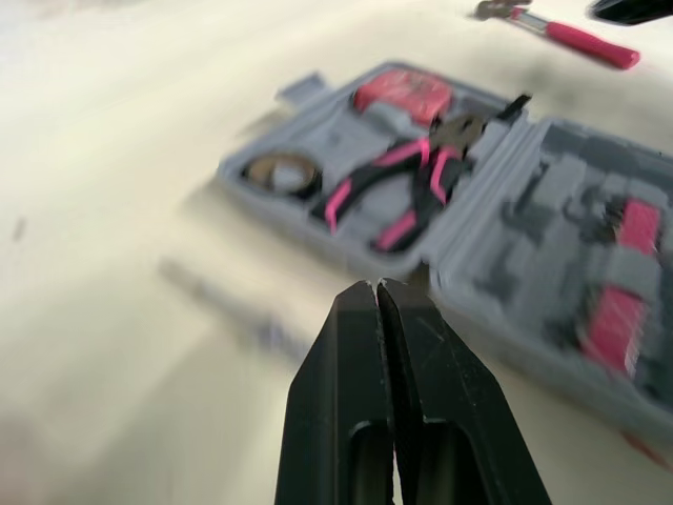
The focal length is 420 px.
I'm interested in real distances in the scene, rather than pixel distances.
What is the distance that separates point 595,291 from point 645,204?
0.085m

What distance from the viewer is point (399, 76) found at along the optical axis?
12.31 inches

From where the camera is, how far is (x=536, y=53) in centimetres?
41.1

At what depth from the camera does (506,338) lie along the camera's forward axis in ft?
0.539

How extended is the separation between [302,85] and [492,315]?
21.4cm

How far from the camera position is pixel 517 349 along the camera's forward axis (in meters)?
0.163

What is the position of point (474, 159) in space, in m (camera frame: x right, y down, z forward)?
(0.081, -0.057, 0.245)

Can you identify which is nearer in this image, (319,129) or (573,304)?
(573,304)

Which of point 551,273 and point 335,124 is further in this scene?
point 335,124

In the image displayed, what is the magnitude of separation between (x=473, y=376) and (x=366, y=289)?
3.1cm

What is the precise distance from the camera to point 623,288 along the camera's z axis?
18.5 cm

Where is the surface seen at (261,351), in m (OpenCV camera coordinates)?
(-0.030, 0.038, 0.164)

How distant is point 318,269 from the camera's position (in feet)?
0.619

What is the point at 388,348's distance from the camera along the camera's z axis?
75 millimetres

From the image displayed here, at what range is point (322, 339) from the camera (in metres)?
0.074

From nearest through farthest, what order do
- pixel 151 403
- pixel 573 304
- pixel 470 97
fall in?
pixel 151 403
pixel 573 304
pixel 470 97

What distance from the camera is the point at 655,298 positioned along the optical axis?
0.191m

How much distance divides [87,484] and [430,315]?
0.126 m

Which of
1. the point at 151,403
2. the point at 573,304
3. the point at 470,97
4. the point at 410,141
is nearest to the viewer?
the point at 151,403

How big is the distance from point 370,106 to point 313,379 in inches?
9.85

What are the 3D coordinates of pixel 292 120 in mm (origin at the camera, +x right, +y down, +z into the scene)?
(-27, -82, 250)

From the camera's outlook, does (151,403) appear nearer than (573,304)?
Yes
